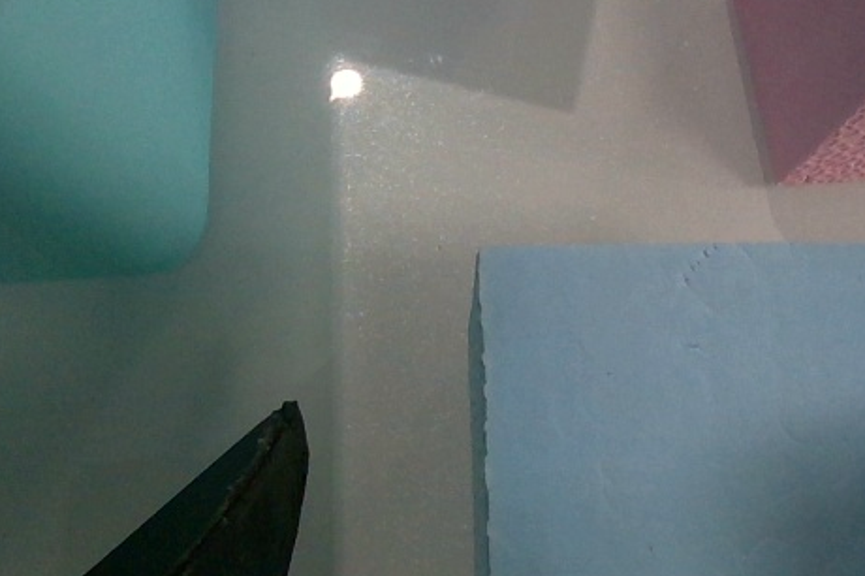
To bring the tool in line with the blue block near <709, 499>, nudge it right.
